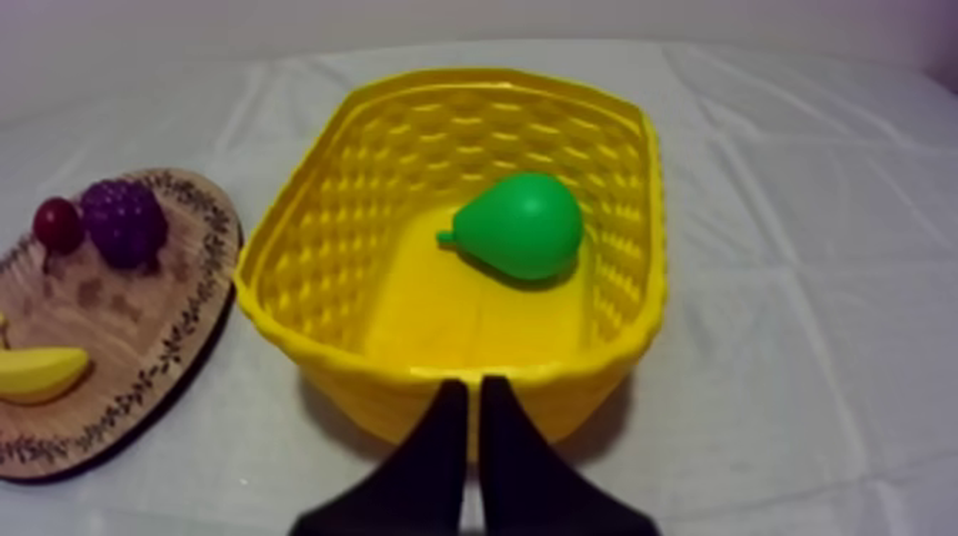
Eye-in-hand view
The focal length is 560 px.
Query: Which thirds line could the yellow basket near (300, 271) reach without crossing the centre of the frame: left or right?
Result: left
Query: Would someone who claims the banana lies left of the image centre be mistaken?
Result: no
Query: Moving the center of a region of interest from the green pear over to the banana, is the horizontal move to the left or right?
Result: left
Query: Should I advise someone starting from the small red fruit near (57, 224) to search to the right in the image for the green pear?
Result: yes
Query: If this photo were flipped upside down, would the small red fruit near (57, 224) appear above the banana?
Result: no
